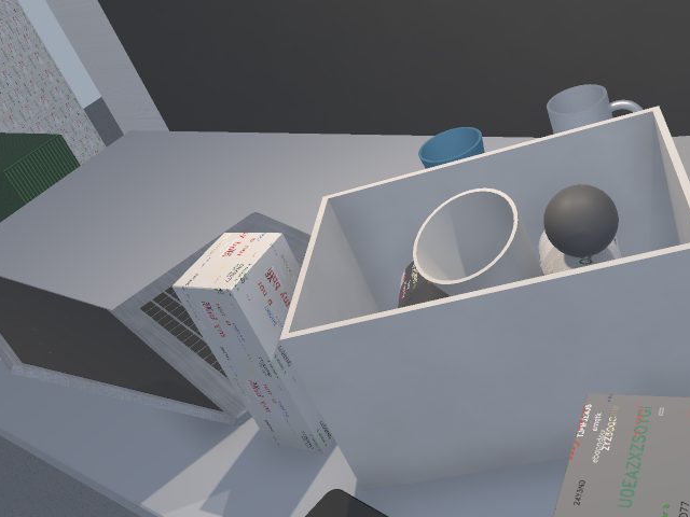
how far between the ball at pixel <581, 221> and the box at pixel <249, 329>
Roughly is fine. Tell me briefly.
Estimated: 27 cm.
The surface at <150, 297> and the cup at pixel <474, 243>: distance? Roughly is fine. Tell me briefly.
roughly 54 cm
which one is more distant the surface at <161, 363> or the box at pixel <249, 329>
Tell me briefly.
Looks like the surface at <161, 363>.
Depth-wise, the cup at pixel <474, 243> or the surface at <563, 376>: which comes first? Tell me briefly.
The surface at <563, 376>.
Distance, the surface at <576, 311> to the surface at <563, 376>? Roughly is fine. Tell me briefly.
The distance is about 6 cm.
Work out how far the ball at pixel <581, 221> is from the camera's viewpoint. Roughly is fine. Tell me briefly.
61 cm.
